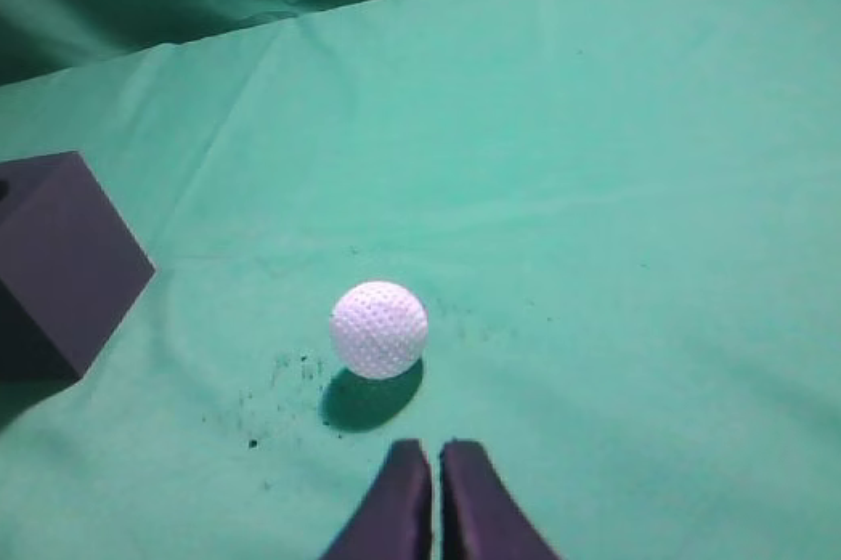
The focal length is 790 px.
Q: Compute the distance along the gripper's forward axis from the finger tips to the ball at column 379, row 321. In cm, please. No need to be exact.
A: 16
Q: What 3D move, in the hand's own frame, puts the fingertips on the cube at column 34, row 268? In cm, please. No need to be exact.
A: 17 to the left / 8 down / 23 forward
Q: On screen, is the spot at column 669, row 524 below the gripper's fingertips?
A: yes
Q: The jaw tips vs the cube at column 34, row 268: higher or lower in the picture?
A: lower
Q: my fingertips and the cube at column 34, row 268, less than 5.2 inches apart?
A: no
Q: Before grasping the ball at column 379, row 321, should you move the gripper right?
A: no
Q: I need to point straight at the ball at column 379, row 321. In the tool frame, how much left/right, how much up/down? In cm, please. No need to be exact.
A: 2 to the left / 7 down
